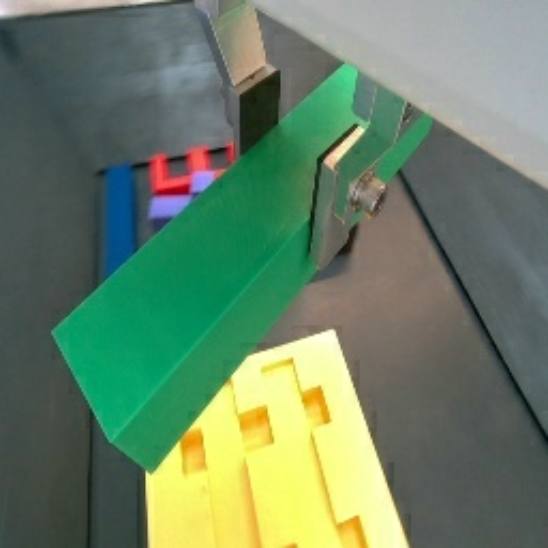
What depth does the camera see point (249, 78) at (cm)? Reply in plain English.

Looking through the camera, point (249, 78) is about 14.4 centimeters away.

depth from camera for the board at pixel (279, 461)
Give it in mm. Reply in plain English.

In camera coordinates, the board at pixel (279, 461) has a depth of 338 millimeters.

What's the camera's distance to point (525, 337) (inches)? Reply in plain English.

Point (525, 337) sits 17.5 inches from the camera.

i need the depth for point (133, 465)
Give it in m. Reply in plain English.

Point (133, 465) has a depth from the camera of 0.380 meters.

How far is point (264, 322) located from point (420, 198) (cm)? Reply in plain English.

The actual distance between point (264, 322) and point (420, 198) is close to 53.7 centimeters.

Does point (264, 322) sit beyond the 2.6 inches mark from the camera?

yes

